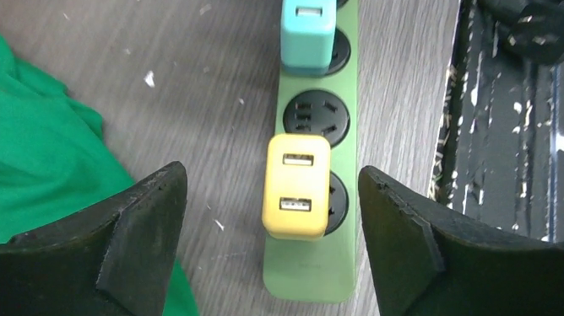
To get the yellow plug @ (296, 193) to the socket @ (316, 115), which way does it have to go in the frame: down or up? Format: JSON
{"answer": "up"}

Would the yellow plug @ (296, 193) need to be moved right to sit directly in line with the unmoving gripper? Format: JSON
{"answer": false}

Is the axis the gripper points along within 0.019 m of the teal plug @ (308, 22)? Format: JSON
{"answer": false}

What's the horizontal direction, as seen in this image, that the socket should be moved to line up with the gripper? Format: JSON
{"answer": "left"}

